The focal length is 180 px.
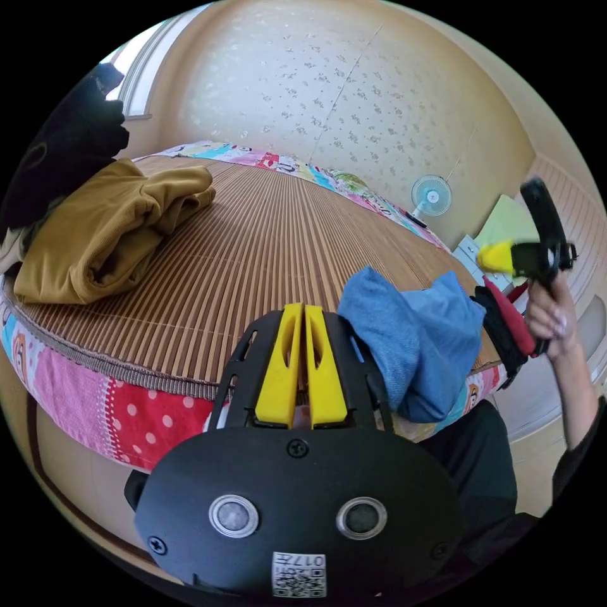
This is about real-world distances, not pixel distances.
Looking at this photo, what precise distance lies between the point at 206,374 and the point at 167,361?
36 millimetres

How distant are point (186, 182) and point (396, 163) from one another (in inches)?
73.68

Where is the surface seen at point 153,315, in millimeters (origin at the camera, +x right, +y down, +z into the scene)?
(-152, 5, 136)

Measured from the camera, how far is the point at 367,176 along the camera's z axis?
1329 millimetres

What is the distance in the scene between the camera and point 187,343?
0.135m

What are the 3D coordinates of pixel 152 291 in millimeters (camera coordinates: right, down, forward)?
(-171, -20, 150)

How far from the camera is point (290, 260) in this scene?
26.9 cm

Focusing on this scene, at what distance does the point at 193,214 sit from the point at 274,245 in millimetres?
180

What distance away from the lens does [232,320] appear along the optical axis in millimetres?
168

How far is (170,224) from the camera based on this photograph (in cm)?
18.4

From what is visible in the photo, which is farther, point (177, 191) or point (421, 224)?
point (421, 224)

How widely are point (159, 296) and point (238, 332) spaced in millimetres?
100

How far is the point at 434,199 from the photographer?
1.165 metres

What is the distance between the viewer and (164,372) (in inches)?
4.36

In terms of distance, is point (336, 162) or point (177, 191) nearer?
point (177, 191)

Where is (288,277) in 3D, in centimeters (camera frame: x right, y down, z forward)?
(-2.7, -4.5, 24.1)

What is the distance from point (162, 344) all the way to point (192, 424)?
0.073 metres

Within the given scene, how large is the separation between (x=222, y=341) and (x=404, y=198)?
6.957 feet

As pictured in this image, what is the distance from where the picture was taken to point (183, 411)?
0.335 feet

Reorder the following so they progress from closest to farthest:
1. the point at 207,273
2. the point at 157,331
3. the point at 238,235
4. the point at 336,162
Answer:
the point at 157,331
the point at 207,273
the point at 238,235
the point at 336,162

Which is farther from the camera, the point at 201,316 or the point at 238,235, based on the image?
the point at 238,235

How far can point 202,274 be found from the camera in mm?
191

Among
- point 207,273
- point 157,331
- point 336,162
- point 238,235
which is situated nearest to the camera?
point 157,331
